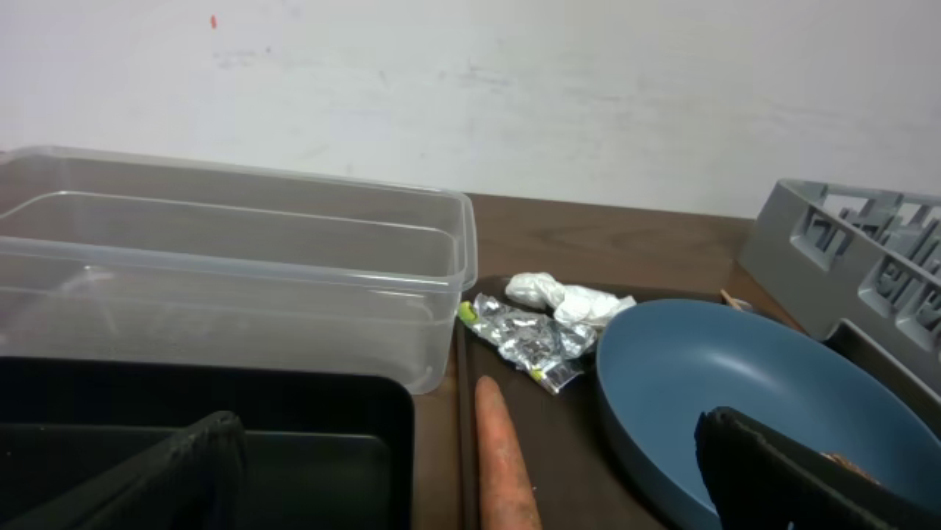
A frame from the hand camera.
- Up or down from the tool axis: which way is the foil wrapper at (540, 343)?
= down
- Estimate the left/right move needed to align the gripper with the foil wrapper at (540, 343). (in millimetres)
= right 49
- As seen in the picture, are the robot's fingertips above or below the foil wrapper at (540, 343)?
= Below.
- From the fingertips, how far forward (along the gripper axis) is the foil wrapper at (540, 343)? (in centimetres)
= 21.9
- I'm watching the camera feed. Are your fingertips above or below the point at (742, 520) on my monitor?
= Above.
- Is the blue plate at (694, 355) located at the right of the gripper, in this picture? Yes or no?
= Yes.
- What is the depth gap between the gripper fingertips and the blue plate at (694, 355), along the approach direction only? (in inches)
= 9.0
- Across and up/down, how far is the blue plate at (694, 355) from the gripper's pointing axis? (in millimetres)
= right 170 and down 151
